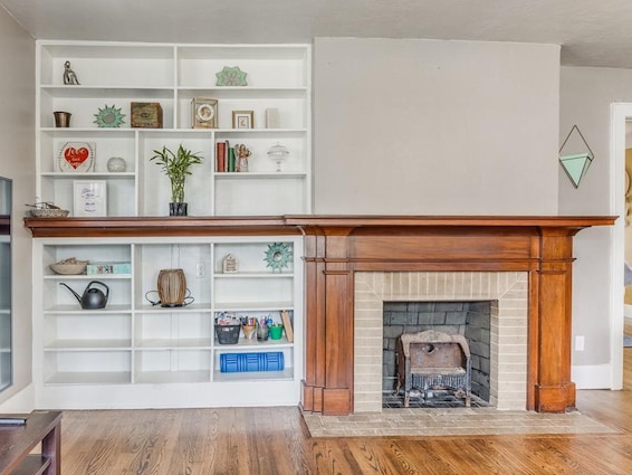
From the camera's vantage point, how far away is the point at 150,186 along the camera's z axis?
3392 millimetres

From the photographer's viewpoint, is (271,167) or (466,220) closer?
(466,220)

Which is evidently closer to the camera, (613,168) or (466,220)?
(466,220)

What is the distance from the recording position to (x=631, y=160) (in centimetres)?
694

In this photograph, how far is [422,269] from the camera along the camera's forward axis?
123 inches

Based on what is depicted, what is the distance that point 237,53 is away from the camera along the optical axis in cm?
331

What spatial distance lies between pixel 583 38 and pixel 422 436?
2694 millimetres

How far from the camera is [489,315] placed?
330 cm

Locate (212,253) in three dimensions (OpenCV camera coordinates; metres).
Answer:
(-0.69, 0.10, 3.20)

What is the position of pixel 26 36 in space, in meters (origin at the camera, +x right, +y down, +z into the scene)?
(-1.81, -1.26, 2.97)

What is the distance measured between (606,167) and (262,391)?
303 centimetres

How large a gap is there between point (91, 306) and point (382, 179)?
6.91ft

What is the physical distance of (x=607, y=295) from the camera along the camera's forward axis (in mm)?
3734

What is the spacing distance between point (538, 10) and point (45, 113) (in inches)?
124

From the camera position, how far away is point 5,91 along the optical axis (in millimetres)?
2706

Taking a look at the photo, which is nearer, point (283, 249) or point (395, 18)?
point (395, 18)

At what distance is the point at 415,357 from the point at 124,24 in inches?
111

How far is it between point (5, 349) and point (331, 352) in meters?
1.83

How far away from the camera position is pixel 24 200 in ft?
9.75

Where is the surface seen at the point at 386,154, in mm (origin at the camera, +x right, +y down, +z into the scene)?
(465, -543, 3192)

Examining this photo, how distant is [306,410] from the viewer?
3070 millimetres
